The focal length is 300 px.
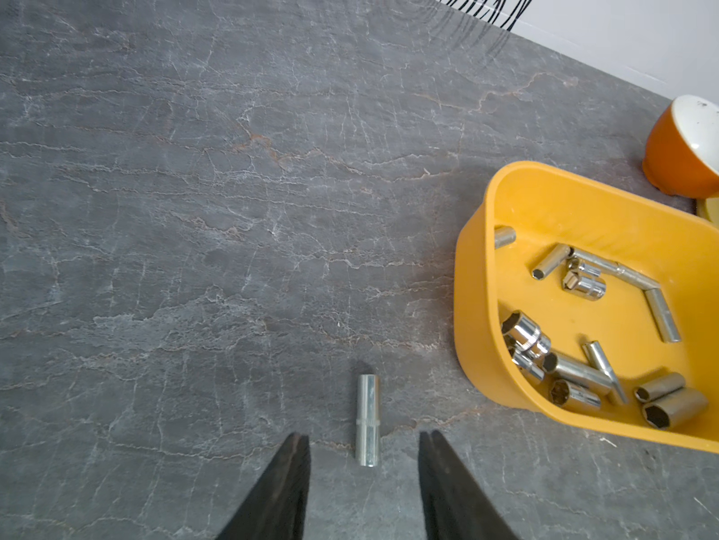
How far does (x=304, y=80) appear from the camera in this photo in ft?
0.941

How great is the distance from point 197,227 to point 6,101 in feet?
0.512

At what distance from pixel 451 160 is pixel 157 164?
249 millimetres

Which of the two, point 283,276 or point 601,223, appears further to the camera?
point 601,223

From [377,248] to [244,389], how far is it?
13.1cm

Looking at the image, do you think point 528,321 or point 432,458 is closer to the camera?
point 432,458

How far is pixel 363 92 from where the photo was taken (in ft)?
0.982

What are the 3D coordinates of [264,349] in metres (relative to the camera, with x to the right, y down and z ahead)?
(-0.061, 0.048, 0.194)

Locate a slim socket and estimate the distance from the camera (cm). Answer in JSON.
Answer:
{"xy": [368, 419], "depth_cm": 18.2}

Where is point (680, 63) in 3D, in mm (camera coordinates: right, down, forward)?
(462, -278, 431)

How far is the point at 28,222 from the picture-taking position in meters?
0.190

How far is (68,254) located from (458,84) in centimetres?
37.7

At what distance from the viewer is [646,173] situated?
355mm

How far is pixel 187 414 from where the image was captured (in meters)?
0.172

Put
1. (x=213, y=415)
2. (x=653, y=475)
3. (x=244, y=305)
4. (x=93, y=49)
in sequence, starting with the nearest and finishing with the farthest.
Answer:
(x=213, y=415) < (x=244, y=305) < (x=653, y=475) < (x=93, y=49)

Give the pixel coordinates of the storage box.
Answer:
(472, 299)

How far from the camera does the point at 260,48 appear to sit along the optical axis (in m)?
0.288

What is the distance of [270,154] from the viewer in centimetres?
24.9

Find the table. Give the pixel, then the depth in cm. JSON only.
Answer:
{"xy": [167, 234], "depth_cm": 20.6}

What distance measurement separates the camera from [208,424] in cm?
17.3
